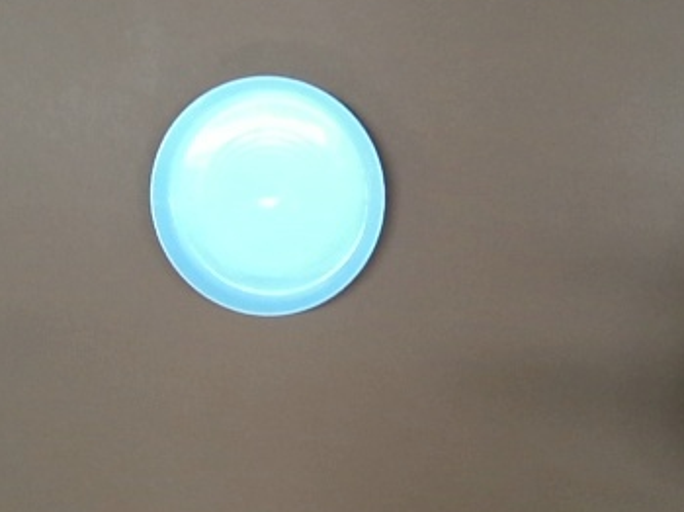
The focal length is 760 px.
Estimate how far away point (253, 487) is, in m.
0.647
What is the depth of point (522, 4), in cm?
56.9
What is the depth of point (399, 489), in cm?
63.6
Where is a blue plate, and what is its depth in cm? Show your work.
Pixel: (268, 174)
Opposite edges: (267, 77), (267, 315)
Apparent size = 315 - 77 = 238 px
True size ≈ 18.6 cm
Depth = focal length × true size / apparent size = 760 × 18.6 / 238 = 59.4 cm
